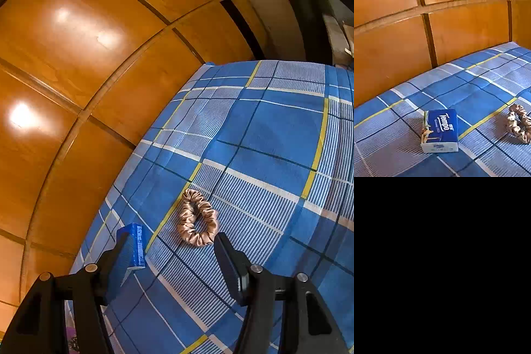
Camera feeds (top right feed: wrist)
point (404, 6) → the blue Tempo tissue pack @ (439, 131) length: 311 mm.
distance from camera to the blue Tempo tissue pack @ (439, 131): 271 mm.
measured distance the beige satin scrunchie @ (528, 127) to point (463, 77): 206 mm.
the beige satin scrunchie @ (528, 127) range from camera: 284 mm.
Euclidean point (464, 70)–point (370, 151): 302 mm.
point (499, 50) depth from viewpoint: 585 mm.
